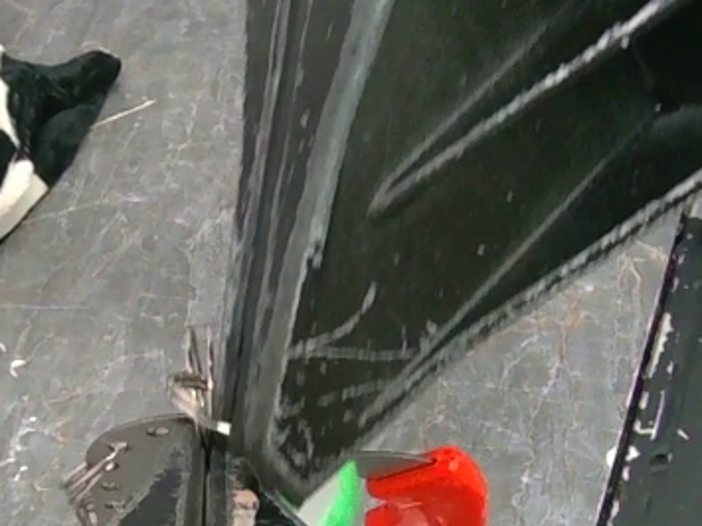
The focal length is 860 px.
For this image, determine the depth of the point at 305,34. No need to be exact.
99 mm.
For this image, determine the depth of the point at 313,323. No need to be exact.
102 mm.
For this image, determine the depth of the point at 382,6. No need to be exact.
92 mm.
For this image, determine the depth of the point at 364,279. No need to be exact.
105 mm.
